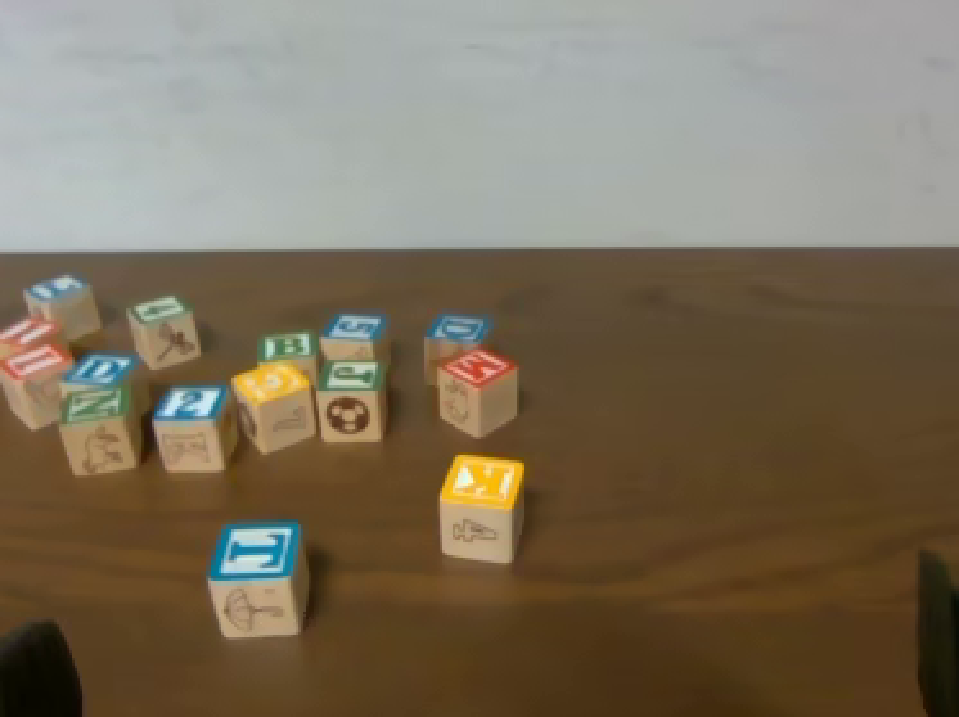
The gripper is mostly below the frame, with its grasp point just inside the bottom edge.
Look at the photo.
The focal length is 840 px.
<question>What left-right shift would put the TCP in line with the wooden cube at (x=258, y=564) in inches? Round it.</question>
<answer>3 inches to the left</answer>
<question>The blue-faced cube at (x=194, y=427) sideways from the fingers: how far in inches? Round it.</question>
<answer>5 inches to the left</answer>
<question>Estimate the camera's range to the blue-faced cube at (x=194, y=427). In inches, please. Round it.</question>
<answer>roughly 15 inches</answer>
<question>How far is the wooden cube at (x=258, y=564) from me, looking through this camera in inches? Round it.</question>
<answer>roughly 12 inches</answer>
